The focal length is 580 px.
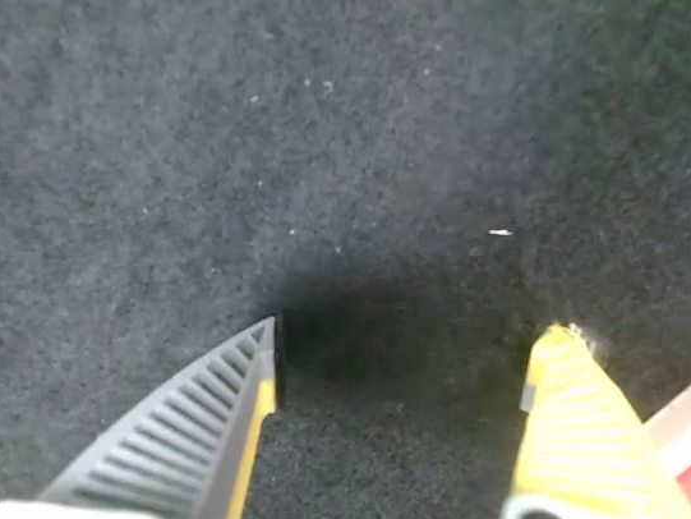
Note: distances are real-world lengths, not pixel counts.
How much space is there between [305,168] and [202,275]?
1.18 inches

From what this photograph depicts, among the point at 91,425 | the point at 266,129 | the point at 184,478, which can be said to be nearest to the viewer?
the point at 184,478

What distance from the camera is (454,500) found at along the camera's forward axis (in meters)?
0.143

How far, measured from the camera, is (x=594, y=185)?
11.3cm

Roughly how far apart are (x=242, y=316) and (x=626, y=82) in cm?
8.4

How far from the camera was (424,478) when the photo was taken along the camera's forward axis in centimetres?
14.0

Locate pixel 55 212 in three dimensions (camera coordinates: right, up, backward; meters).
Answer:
(-0.055, 0.009, -0.107)

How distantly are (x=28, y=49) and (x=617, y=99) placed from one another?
103 millimetres

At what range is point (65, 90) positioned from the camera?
98 millimetres

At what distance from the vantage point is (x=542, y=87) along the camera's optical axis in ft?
0.344

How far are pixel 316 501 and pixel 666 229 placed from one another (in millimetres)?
97

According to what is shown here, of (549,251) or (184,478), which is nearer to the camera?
(184,478)

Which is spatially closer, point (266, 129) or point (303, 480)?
point (266, 129)

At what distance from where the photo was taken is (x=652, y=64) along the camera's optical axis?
10.5 centimetres

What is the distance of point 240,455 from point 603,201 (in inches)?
3.21

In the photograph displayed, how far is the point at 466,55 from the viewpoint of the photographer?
10.2 centimetres

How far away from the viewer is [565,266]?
4.71 inches

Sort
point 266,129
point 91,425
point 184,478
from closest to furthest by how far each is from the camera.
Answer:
1. point 184,478
2. point 266,129
3. point 91,425

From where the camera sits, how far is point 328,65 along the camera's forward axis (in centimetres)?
10.0

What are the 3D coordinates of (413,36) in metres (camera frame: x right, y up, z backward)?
(0.012, 0.038, -0.100)

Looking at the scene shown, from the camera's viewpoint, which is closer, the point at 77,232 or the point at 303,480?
the point at 77,232

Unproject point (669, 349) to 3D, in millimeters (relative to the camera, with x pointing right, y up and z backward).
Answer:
(69, -19, -130)

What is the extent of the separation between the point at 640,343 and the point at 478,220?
4.7cm
